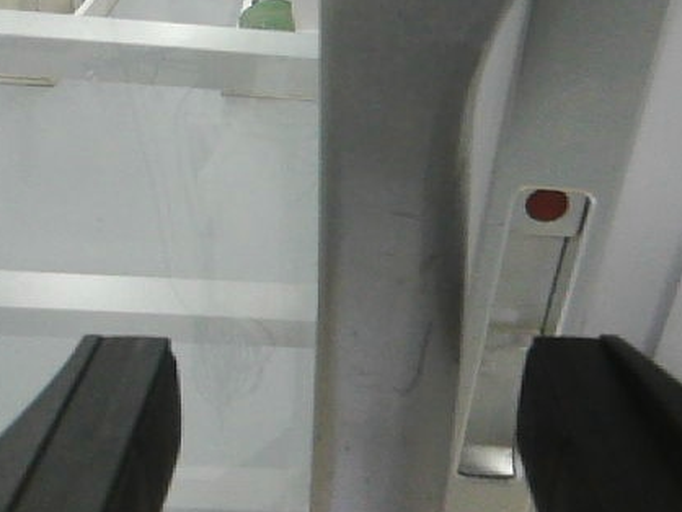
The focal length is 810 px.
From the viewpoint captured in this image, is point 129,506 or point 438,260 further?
point 438,260

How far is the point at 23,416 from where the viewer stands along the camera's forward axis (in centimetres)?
9.8

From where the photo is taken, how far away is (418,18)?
0.094 meters

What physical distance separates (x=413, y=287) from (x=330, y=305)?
0.51 inches

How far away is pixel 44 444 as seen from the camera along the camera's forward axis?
0.092 m

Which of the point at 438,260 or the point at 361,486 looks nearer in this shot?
the point at 438,260

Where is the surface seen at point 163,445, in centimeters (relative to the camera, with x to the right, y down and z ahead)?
(-2.4, 2.5, 11.0)

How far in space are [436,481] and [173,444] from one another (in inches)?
2.12

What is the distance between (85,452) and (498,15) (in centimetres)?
6.8

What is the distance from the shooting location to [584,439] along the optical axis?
0.095 meters

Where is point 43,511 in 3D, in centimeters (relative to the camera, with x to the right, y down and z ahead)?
(-2.9, 2.5, 8.2)

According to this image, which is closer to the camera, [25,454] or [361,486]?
[25,454]

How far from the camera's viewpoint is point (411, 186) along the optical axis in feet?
0.360

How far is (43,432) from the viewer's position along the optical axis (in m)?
0.093

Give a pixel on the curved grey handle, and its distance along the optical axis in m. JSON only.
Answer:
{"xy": [394, 219], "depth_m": 0.113}

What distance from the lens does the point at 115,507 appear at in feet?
0.283

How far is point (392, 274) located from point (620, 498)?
4.5 centimetres

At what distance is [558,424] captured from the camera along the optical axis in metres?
0.101
